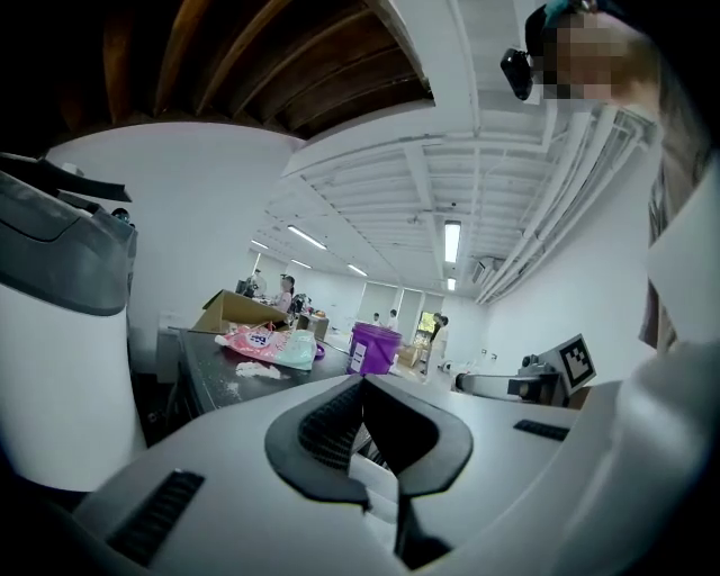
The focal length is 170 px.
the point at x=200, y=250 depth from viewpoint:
95.0 centimetres
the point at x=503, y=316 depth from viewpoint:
289.1 centimetres
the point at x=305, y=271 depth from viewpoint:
431.7 centimetres
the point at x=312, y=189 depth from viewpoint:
220.8 centimetres
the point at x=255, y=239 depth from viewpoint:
356.6 centimetres
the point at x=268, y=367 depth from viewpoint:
37.7 centimetres
